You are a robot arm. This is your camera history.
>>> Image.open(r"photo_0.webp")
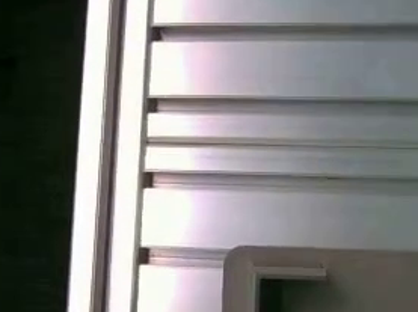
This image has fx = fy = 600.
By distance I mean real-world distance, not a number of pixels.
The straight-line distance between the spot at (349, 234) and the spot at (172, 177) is 3.7 inches.
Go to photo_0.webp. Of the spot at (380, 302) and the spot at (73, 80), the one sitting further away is the spot at (73, 80).
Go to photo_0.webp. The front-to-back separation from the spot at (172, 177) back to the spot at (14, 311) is 32.2 inches.
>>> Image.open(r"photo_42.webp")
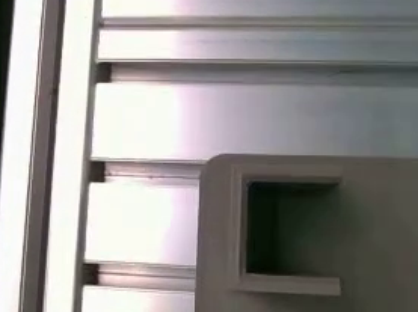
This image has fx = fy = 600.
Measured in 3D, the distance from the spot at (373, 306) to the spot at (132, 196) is 3.8 inches.
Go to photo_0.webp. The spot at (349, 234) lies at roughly 11.6 inches from the camera.
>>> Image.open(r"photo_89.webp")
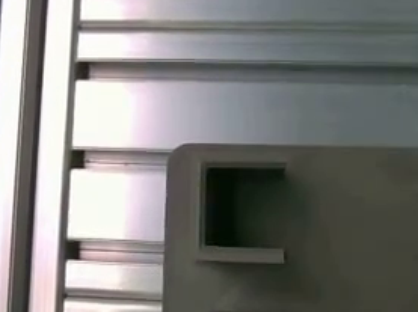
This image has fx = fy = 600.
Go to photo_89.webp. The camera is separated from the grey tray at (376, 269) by 9.4 inches.
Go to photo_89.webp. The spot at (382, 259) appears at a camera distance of 9.4 inches.
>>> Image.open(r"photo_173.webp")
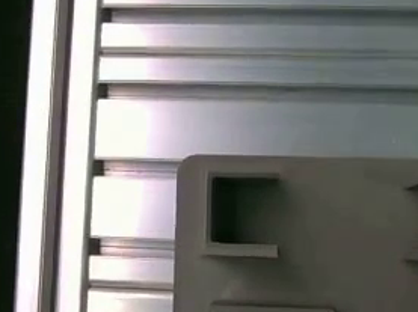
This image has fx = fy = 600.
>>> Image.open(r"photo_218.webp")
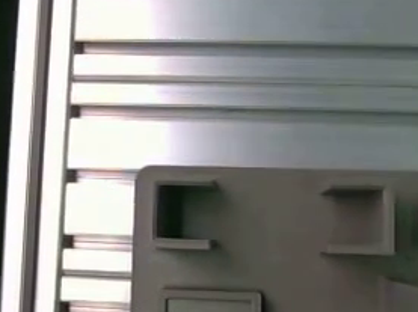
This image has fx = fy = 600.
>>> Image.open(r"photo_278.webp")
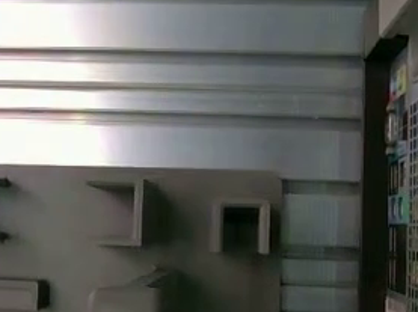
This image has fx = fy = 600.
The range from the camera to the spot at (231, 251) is 13.9 inches.
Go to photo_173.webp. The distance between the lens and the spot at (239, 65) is 11.9 inches.
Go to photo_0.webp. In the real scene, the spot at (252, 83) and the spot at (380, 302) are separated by 5.0 inches, point to point.
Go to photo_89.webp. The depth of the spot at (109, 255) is 10.1 inches.
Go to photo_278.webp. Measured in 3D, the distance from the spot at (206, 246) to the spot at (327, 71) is 5.2 inches.
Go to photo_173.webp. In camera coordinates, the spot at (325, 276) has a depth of 11.0 inches.
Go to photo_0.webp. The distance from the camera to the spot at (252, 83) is 12.3 inches.
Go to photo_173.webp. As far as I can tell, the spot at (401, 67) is 11.7 inches from the camera.
